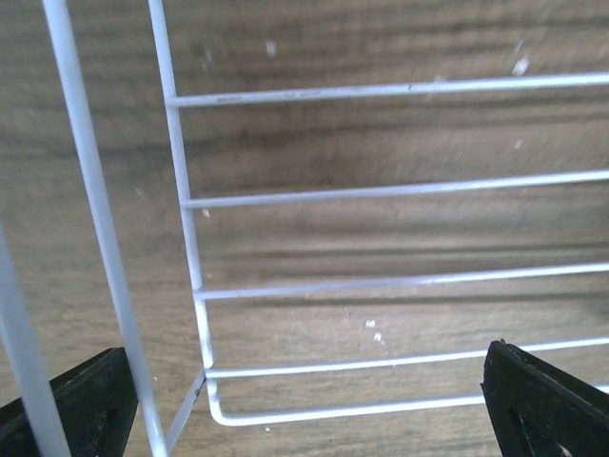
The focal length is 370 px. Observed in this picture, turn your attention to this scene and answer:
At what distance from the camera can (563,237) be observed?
6.55 inches

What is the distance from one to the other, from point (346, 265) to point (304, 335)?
4.1 centimetres

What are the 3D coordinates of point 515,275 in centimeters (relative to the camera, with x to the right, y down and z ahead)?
(9.6, 2.0, 17.1)

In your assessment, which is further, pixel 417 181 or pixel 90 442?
pixel 417 181

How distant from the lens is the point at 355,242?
0.168 meters

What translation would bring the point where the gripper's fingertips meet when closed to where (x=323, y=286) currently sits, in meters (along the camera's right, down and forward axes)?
(0.006, -0.009, 0.079)

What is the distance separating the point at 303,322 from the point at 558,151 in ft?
0.442

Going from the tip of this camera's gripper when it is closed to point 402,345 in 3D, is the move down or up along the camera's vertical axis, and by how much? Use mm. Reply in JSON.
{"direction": "down", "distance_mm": 21}

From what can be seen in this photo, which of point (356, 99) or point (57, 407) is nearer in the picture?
point (57, 407)

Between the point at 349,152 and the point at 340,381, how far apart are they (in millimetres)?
113

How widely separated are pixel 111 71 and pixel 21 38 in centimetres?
3.6

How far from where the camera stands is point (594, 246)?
0.167 metres

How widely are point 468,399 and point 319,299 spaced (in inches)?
3.75

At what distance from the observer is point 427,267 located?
0.560 ft

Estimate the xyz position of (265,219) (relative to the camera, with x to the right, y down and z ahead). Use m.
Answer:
(-0.019, -0.005, 0.165)

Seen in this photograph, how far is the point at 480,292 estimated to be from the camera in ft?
0.571

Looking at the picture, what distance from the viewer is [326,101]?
0.151 m

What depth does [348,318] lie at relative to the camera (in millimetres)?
178

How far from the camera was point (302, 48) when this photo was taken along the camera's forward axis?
146mm

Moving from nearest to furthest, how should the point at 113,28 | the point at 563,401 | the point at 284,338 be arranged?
the point at 563,401 → the point at 113,28 → the point at 284,338

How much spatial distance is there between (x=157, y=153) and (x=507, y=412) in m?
0.151

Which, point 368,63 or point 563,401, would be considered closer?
point 563,401

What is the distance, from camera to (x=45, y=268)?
0.172m

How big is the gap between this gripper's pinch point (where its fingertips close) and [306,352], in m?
0.092

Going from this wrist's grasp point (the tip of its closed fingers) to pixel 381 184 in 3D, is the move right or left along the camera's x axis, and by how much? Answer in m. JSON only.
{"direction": "right", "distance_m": 0.031}

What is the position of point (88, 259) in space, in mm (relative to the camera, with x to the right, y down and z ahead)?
(-102, 13, 171)

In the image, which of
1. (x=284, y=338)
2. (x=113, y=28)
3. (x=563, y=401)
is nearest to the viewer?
(x=563, y=401)
